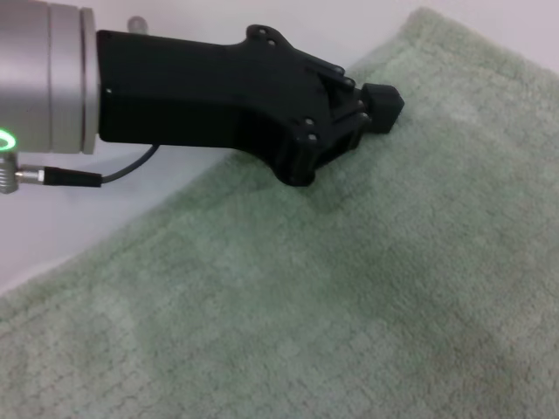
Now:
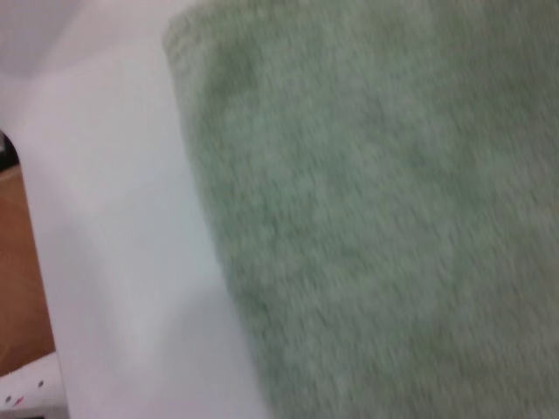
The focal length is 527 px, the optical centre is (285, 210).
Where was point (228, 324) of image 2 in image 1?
out of view
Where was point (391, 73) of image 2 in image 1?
[99, 396]
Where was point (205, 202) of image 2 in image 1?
out of view
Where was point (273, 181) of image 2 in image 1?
out of view
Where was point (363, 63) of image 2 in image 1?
[70, 389]
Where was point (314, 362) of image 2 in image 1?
out of view
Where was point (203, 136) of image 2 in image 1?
out of view
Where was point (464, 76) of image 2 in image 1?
[173, 385]
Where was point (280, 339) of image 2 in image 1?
out of view
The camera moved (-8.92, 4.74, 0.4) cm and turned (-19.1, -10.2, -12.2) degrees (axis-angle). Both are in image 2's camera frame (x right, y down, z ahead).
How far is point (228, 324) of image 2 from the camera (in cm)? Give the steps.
Same point in image 1: out of view, so can't triangulate
Estimated depth ≈ 22.6 cm
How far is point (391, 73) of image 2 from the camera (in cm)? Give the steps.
Same point in image 1: (99, 396)
Lens distortion: small
Corrected for the turn = (99, 396) rotated by (19.1, 10.2, 12.2) degrees = (192, 180)
Shift in x = 192 − 391 = -199 px
Pixels from centre = 192 − 285 = -93 px
Depth = (focal length × move right − pixels from centre × move ahead) ÷ shift = (527 × (-8.92) − (-93) × 0.4) ÷ (-199) = (-4700.84 − (-37.2)) ÷ (-199) = -4663.64 ÷ (-199) = 23.4 cm
